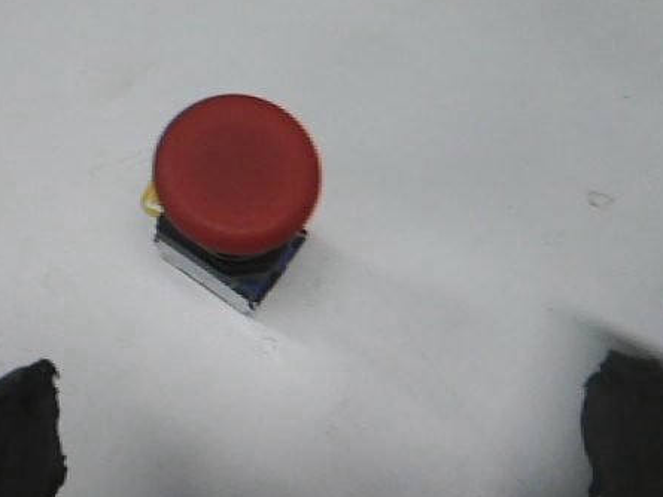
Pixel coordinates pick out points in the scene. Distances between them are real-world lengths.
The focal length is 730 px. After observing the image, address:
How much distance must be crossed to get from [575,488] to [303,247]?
11.3 centimetres

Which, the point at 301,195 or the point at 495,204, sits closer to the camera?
the point at 301,195

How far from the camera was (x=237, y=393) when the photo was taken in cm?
22.3

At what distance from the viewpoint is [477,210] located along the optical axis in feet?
0.818

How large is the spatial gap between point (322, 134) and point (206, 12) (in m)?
0.061

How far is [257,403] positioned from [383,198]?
80mm

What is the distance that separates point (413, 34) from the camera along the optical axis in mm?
266

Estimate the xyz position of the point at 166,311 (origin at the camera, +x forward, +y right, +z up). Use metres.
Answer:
(0.227, -0.051, -0.020)

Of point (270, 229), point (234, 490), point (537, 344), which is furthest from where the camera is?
point (537, 344)

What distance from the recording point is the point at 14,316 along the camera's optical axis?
0.221 metres

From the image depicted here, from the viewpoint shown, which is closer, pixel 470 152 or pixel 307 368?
pixel 307 368

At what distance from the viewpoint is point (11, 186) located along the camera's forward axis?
0.762 ft

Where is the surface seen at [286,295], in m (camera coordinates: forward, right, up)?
(0.233, -0.014, -0.015)

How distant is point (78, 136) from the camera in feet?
0.786

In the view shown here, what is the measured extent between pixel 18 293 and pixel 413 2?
170 mm

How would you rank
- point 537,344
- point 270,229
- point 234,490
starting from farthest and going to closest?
1. point 537,344
2. point 234,490
3. point 270,229

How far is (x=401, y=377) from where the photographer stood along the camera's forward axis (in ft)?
0.755

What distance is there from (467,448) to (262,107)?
0.408 feet

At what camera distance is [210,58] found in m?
0.254

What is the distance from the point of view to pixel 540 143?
26.0 cm

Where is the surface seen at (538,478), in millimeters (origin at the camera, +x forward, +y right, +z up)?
(226, 63, -70)

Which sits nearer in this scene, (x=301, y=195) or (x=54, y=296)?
(x=301, y=195)

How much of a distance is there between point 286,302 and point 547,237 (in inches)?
3.61
